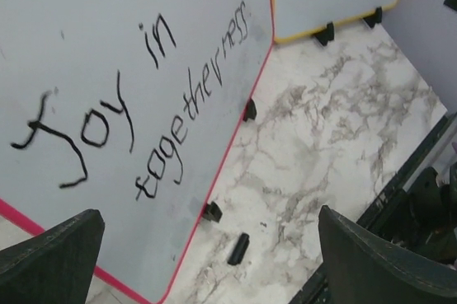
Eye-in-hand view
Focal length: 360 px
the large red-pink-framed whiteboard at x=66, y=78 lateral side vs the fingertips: left
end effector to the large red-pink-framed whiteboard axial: 7.8 centimeters
